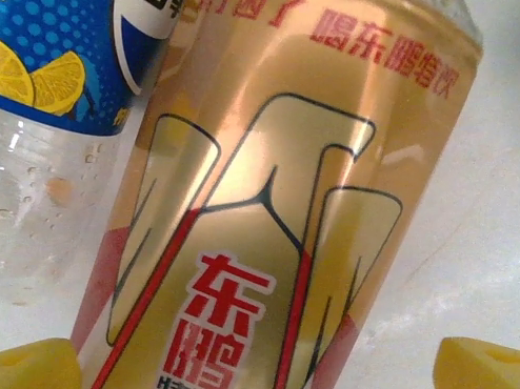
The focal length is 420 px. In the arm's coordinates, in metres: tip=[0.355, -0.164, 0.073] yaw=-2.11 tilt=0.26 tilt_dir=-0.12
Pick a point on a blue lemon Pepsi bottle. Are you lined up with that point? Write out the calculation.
Blue lemon Pepsi bottle: pixel (34, 47)
Spot straight below the gripper: (255, 359)
Gap right in the image: about -0.042 m
Gap up in the image: about 0.068 m
Image right, in the arm's axes = (cos(yaw), sin(yaw)) = (cos(-2.11), sin(-2.11)) = (-0.513, -0.858)
Image up, in the arm's axes = (-sin(yaw), cos(yaw)) = (0.858, -0.513)
Move = gap right * image right + gap up * image up = -0.042 * (-0.513, -0.858) + 0.068 * (0.858, -0.513) = (0.080, 0.001) m
Goal = tip + move = (0.355, -0.164) + (0.080, 0.001) = (0.435, -0.163) m
Distance to move = sqrt(0.080^2 + 0.001^2) = 0.080 m
Lined up (within 0.02 m)? 0.080 >= 0.02, so no
